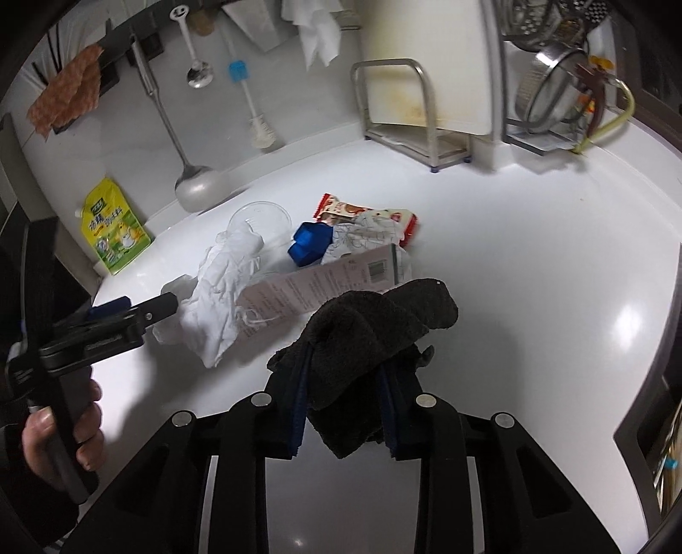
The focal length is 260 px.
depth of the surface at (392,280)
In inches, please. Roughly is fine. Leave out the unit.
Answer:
8
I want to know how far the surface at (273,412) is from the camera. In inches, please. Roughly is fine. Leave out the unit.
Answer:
3
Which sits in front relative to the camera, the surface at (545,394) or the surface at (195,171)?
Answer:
surface at (545,394)
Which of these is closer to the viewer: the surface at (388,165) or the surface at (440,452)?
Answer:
surface at (440,452)
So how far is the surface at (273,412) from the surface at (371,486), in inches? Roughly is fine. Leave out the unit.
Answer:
4
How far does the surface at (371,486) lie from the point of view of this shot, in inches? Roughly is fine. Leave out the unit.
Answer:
5
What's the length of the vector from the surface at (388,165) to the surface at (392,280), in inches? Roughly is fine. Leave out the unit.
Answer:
10
